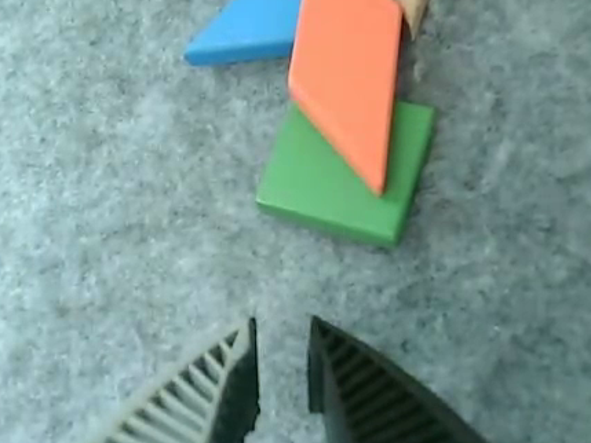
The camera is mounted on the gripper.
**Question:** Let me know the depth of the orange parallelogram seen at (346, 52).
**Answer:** 5.8 inches

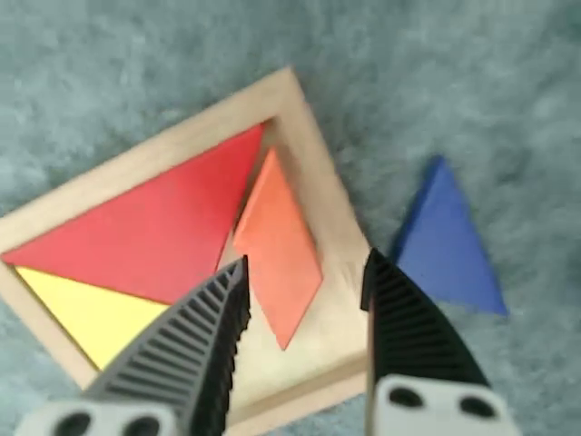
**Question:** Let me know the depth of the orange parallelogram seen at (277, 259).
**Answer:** 5.2 inches

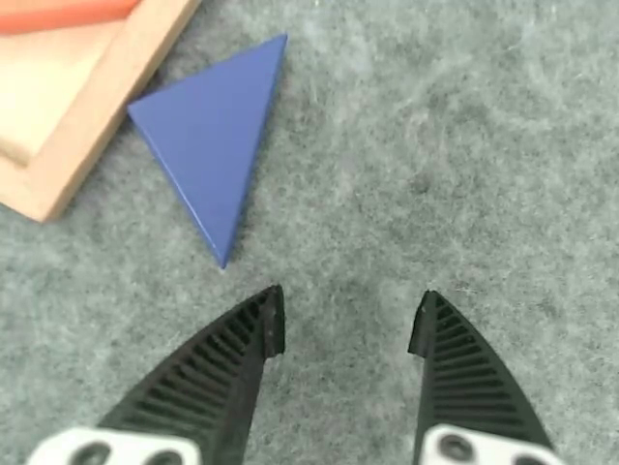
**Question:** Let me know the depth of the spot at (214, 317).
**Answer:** 5.0 inches

